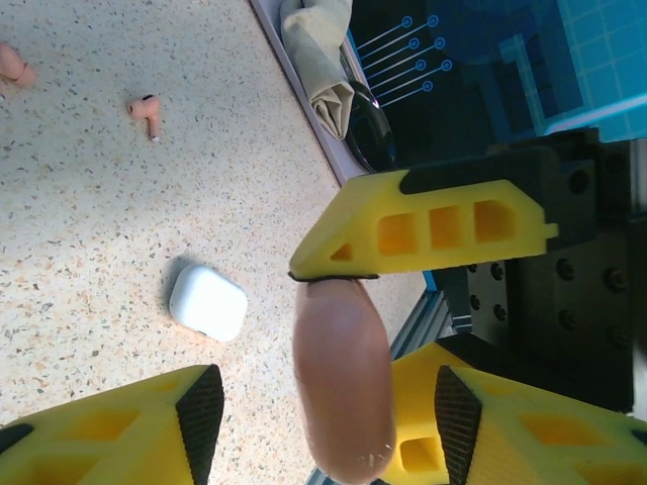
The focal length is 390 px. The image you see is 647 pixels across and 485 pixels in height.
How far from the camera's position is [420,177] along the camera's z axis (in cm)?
9.4

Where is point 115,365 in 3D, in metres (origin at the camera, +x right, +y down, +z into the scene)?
(-0.122, 0.073, 0.229)

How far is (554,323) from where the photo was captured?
0.409 feet

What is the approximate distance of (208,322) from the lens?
271mm

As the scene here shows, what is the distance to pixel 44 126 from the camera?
22.7 cm

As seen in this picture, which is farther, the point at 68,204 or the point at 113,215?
the point at 113,215

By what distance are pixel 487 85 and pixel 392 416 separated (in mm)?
661

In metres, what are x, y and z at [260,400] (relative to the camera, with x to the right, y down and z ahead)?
(-0.051, 0.128, 0.316)

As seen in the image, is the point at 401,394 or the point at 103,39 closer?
the point at 401,394

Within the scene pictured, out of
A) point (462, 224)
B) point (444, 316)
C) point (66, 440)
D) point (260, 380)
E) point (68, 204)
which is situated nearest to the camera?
point (66, 440)

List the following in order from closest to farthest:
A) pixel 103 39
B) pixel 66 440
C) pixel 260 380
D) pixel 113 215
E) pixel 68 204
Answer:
1. pixel 66 440
2. pixel 68 204
3. pixel 113 215
4. pixel 103 39
5. pixel 260 380

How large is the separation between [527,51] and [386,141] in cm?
24.8

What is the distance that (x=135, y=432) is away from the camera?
62mm

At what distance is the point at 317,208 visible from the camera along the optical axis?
45.6cm

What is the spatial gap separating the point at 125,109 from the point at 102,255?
107mm

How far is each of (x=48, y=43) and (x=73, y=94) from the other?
0.104 ft

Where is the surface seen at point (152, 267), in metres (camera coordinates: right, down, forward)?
(-0.115, 0.017, 0.264)

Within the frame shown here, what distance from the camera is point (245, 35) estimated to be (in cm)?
41.3

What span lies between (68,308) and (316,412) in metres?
0.195

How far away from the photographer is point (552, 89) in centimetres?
58.9

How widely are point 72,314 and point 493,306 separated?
0.216 metres

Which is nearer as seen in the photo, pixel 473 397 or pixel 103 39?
pixel 473 397

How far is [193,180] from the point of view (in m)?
0.311
